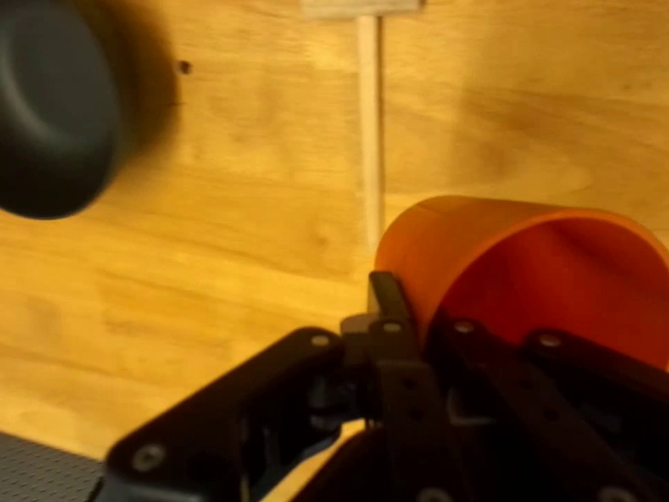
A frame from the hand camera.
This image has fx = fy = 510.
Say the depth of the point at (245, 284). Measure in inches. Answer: 16.4 inches.
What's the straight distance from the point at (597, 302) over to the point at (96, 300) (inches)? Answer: 16.6 inches.
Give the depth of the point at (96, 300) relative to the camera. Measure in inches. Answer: 18.3 inches.
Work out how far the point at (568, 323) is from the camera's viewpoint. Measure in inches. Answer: 7.6 inches.
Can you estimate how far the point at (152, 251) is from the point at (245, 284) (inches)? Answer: 3.3 inches.
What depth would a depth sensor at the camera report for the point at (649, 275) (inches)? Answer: 6.4 inches.
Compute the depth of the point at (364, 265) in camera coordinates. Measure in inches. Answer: 15.1 inches.
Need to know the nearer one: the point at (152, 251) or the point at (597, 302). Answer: The point at (597, 302).
